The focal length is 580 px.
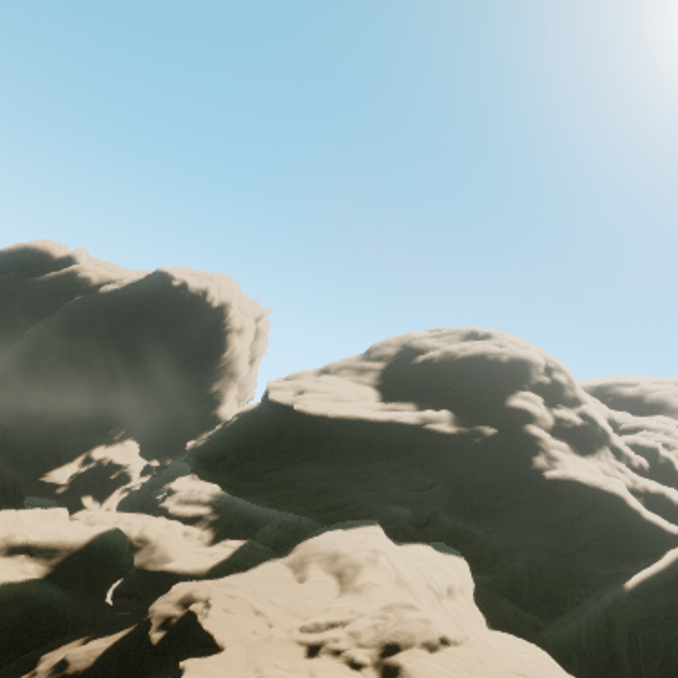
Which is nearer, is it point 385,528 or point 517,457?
point 517,457

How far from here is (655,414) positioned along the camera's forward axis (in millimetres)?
70434

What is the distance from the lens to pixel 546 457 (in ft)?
123

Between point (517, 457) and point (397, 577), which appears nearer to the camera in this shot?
point (397, 577)

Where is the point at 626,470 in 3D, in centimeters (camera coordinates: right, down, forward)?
(2249, 1038, 4232)

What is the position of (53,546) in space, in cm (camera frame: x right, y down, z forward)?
(-1619, 1215, 3600)

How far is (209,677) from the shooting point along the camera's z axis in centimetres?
1681

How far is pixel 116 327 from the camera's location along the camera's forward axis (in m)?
62.3

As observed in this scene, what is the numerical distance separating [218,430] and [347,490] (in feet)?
30.1

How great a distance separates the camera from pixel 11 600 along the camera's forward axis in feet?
102

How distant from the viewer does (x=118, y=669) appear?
20.0 m

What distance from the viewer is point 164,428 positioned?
2890 inches

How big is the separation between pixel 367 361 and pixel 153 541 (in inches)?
1058

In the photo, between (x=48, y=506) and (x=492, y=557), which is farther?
(x=48, y=506)

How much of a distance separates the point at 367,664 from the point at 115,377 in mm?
50532

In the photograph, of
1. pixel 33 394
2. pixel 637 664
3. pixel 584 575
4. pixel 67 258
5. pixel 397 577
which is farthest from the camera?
pixel 67 258

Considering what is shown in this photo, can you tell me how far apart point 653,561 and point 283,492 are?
25794mm

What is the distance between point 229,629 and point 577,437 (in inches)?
1241

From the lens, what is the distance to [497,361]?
41049 millimetres

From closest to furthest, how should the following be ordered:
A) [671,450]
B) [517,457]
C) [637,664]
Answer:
1. [637,664]
2. [517,457]
3. [671,450]

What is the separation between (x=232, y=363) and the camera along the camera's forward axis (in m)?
73.5

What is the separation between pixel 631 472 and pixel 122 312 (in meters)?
50.8

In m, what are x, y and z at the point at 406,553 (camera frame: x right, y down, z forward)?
(3.33, 10.26, 27.03)
